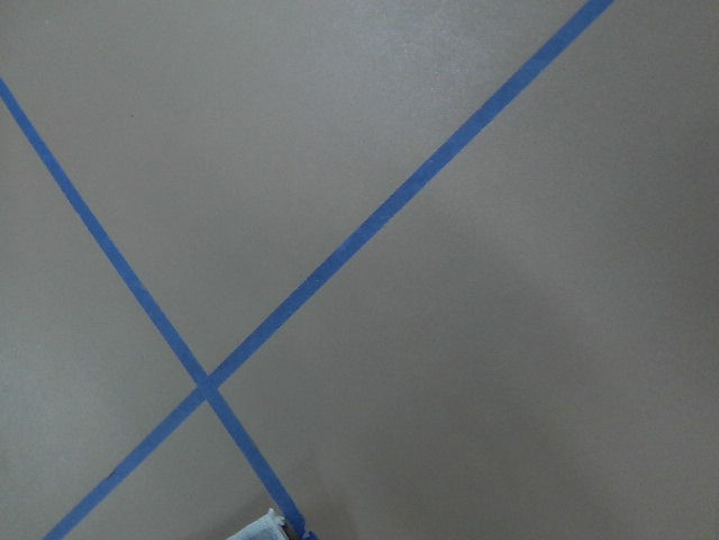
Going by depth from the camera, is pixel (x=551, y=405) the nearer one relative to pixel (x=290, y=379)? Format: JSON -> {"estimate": true}
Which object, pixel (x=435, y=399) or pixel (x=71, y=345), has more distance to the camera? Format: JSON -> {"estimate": "pixel (x=71, y=345)"}
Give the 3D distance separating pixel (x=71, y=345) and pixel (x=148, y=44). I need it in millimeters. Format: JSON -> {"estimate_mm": 223}
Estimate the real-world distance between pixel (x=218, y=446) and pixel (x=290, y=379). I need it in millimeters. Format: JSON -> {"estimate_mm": 64}
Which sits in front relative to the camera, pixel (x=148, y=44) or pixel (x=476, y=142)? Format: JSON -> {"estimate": "pixel (x=476, y=142)"}
